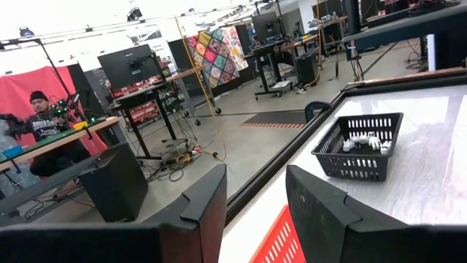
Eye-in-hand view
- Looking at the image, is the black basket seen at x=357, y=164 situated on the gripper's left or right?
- right
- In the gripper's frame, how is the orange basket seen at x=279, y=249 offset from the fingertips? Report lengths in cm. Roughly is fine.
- 4 cm to the right, 14 cm down and 10 cm forward
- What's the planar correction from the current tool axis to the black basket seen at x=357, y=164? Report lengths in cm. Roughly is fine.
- 17 cm to the right and 10 cm down
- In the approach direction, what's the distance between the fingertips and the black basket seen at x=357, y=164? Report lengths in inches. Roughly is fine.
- 8 in
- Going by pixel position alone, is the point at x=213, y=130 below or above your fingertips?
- above
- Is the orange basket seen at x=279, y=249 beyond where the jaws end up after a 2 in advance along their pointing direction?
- yes
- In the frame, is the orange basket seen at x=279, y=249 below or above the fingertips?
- below
